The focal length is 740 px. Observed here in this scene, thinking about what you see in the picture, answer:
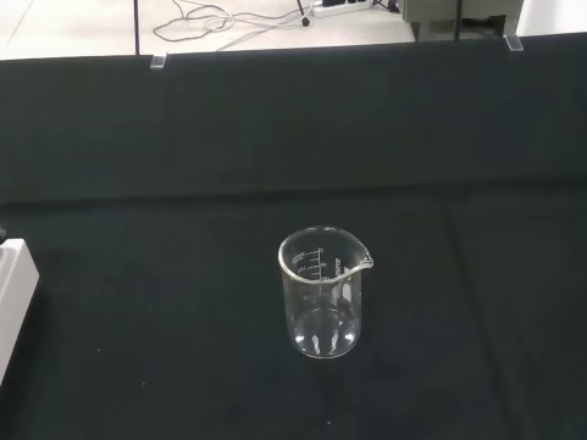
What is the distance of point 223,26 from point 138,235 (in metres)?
2.104

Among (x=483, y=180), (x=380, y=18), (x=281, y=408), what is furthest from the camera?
(x=380, y=18)

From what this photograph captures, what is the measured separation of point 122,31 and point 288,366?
230.0 cm

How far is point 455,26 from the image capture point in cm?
235.2

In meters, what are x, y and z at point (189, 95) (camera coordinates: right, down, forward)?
(-0.132, -0.160, 0.961)

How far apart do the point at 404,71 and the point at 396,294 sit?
409mm

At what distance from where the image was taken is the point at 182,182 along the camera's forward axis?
32.50 inches

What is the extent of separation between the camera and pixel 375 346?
0.637 meters

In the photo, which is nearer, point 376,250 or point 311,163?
point 376,250

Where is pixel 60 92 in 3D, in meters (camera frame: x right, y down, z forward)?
(-0.299, -0.165, 0.979)

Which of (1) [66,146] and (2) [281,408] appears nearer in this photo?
(2) [281,408]

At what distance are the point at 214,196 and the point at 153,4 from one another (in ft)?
7.468

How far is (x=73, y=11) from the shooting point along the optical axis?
2.821m

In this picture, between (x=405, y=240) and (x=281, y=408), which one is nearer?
(x=281, y=408)

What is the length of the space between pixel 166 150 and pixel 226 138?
0.071 m

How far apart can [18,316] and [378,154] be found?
0.416m

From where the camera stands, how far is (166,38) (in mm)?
2672

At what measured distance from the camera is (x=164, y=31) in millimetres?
2716

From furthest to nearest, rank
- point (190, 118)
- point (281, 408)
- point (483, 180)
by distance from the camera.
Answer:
point (190, 118), point (483, 180), point (281, 408)

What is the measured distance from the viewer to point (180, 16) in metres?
2.806

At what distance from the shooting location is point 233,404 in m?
0.601

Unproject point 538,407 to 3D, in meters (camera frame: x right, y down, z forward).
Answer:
(0.193, 0.149, 0.584)

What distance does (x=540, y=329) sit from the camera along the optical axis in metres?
0.644
